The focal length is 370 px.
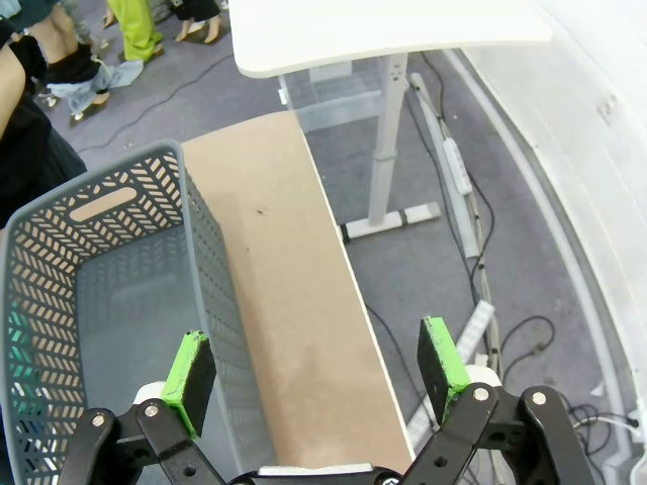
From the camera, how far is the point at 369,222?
1329 millimetres

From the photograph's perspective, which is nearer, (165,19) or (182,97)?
(182,97)

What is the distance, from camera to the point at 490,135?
150.0 cm

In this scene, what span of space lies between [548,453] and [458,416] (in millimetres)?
25

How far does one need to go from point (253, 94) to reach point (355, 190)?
75.0 cm

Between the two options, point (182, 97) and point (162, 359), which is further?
point (182, 97)

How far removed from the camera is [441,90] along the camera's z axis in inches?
64.01

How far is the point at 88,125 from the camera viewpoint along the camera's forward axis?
1.74m

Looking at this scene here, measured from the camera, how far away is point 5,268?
0.27 metres

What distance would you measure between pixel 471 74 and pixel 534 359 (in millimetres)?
1394

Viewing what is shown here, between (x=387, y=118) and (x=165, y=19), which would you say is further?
(x=165, y=19)

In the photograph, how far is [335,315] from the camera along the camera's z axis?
1.142ft

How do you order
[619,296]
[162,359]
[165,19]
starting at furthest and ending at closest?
1. [165,19]
2. [619,296]
3. [162,359]

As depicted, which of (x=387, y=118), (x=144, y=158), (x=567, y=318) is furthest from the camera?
(x=567, y=318)

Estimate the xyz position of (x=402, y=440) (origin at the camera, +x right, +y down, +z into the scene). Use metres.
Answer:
(0.072, 0.169, 0.298)

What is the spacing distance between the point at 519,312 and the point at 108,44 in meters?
2.90

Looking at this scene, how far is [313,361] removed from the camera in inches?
13.10

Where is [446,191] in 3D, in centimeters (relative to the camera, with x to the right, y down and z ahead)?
(49.1, -24.2, 140.3)

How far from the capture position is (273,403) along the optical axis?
321 mm

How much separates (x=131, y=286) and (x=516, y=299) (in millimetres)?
1251

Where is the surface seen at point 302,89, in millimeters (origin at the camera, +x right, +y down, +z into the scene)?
(-96, -775, 1640)

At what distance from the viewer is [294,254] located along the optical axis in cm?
37.5

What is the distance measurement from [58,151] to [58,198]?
0.40 metres
